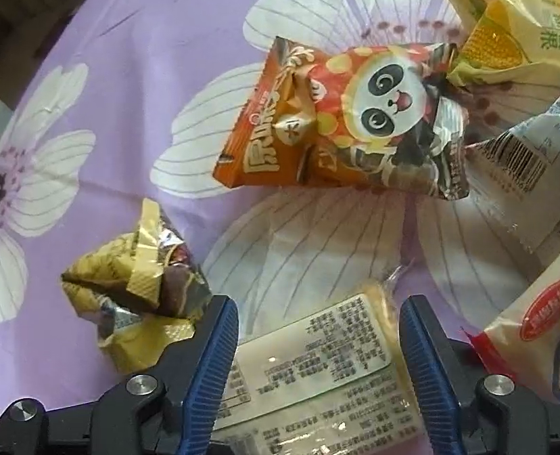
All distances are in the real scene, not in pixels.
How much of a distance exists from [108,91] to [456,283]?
0.824 feet

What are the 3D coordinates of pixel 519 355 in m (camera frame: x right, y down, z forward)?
(0.057, 0.032, 0.085)

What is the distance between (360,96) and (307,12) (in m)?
0.101

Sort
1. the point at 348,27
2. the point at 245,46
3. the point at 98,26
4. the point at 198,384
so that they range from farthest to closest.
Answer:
the point at 98,26, the point at 245,46, the point at 348,27, the point at 198,384

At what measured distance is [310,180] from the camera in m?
0.171

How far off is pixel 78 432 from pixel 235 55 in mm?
211

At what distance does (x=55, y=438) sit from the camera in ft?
0.223

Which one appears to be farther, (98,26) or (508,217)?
(98,26)

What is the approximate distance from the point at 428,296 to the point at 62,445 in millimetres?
124

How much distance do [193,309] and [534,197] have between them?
0.405ft

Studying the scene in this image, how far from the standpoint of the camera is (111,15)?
31.2 cm

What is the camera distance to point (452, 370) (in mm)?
77

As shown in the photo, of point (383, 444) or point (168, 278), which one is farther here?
point (168, 278)

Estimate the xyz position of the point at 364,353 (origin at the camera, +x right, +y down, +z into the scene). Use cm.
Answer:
(2.6, 4.1, 12.8)

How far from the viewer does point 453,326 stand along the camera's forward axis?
5.29 inches

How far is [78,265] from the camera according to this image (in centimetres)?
15.4

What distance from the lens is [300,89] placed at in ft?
0.518

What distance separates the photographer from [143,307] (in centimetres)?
14.2

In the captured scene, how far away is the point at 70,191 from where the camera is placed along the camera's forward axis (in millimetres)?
245

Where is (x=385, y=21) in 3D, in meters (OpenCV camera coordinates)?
(0.053, -0.106, 0.192)

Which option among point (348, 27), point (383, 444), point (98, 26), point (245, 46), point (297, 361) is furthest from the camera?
point (98, 26)

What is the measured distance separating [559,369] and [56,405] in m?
0.231

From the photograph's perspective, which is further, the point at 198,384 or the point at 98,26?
the point at 98,26
